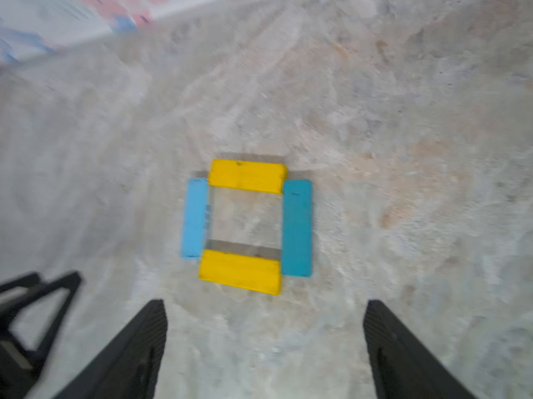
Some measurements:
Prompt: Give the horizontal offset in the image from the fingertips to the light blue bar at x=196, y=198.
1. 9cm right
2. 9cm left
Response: 2

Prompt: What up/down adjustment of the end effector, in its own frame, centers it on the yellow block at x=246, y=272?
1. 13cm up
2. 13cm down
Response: 2

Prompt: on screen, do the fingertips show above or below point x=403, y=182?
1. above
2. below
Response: 2

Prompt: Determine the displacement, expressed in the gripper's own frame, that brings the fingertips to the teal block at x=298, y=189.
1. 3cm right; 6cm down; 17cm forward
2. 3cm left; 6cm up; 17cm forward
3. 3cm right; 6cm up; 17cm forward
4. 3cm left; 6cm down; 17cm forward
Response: 1

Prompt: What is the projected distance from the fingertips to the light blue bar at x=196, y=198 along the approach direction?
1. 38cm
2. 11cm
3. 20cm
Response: 3

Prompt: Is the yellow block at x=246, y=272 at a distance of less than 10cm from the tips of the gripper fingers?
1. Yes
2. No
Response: 2

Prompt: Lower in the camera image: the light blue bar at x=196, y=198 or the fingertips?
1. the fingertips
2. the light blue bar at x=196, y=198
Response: 1

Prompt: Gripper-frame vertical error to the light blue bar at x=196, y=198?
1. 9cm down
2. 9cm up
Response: 1

